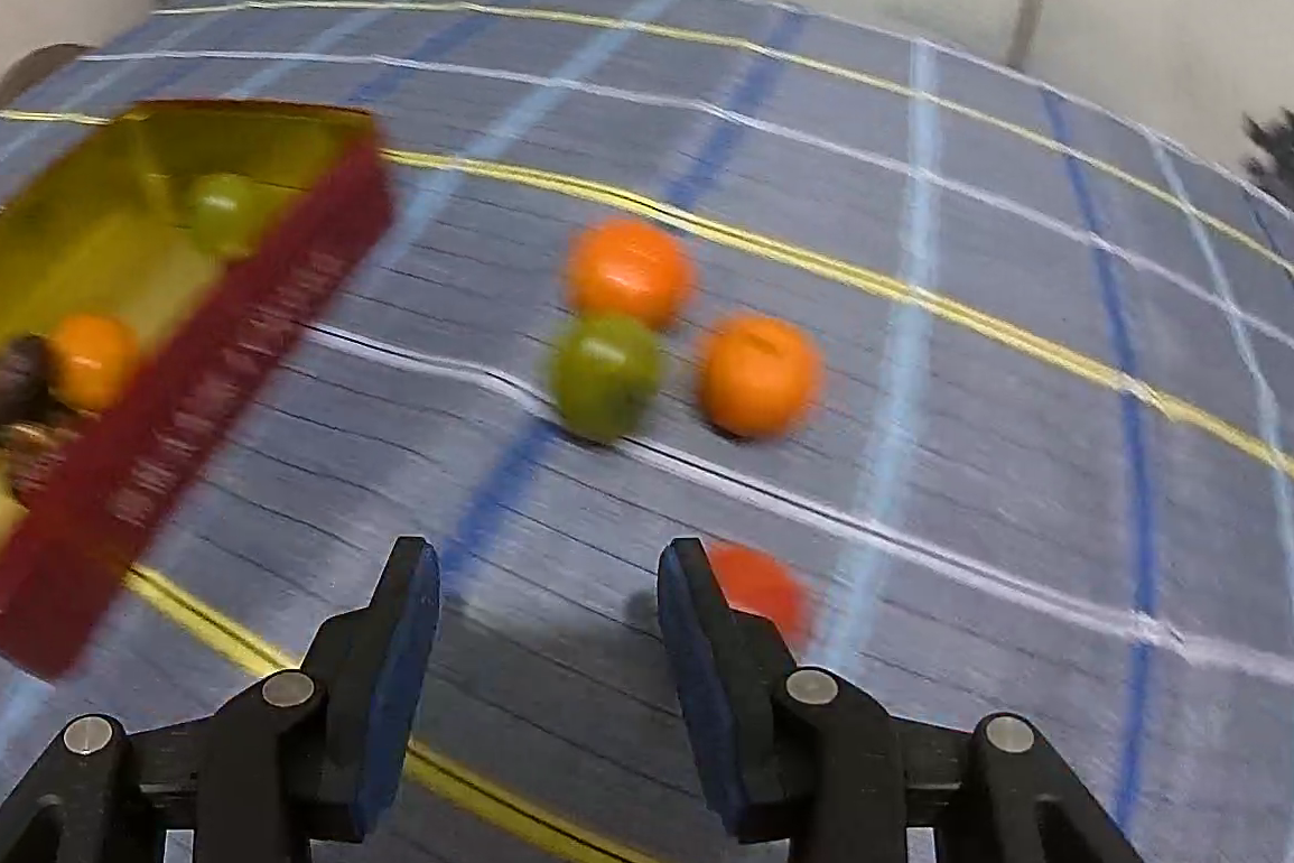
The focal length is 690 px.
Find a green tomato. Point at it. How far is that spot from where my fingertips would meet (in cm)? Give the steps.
Where the fingertips would meet: at (549, 569), depth ≈ 12.9 cm
Green tomato: at (603, 360), depth ≈ 18.5 cm
Ahead = object depth - fingertip depth = 18.5 - 12.9 = 5.6 cm
Right of the fingertips ≈ 1.5 cm
Down from the fingertips ≈ -4.2 cm
Distance = √(ahead² + right² + down²) = √(5.6² + 1.5² + (-4.2)²) = 7.2 cm
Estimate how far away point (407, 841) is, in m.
0.133
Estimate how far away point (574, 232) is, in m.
0.273
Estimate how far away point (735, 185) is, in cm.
29.3
